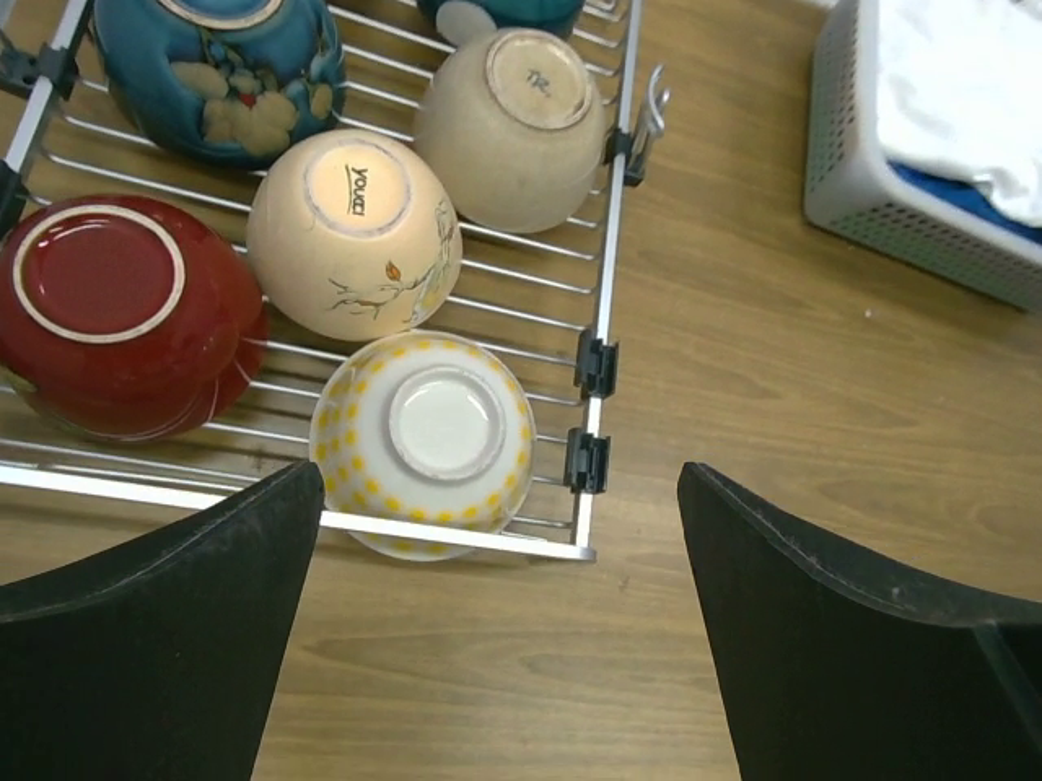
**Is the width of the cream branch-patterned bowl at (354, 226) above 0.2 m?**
no

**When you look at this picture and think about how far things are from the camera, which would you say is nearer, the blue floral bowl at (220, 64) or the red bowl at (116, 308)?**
The red bowl is the nearer one.

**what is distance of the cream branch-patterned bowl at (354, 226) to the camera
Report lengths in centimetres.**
About 28.8 cm.

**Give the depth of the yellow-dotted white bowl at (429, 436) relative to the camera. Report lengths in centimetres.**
Looks like 28.6 cm.

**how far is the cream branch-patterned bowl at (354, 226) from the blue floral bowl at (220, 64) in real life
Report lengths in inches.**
Close to 4.0 in.

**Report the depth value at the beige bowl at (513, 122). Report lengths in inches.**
Roughly 13.0 in from the viewpoint.

